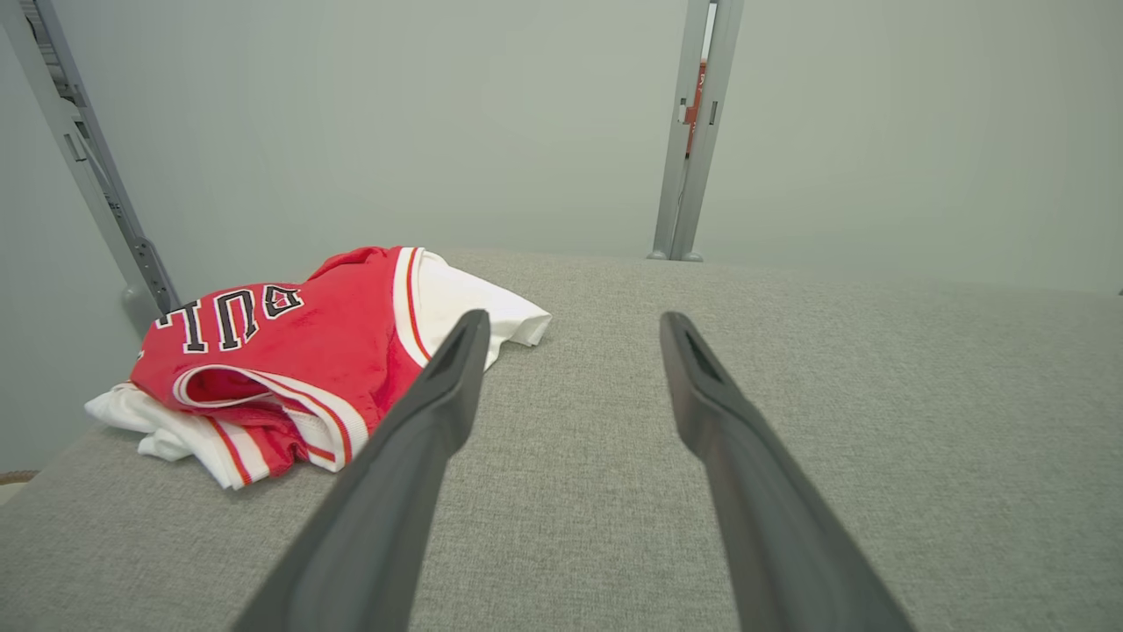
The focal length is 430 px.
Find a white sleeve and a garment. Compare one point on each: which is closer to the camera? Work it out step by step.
White sleeve: at (458, 292), depth ≈ 31.8 cm
Garment: at (278, 365), depth ≈ 24.7 cm
Depths: 24.7 < 31.8
Closer to the camera: garment
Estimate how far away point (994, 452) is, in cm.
23.8
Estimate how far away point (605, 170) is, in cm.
72.5
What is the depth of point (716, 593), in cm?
17.8
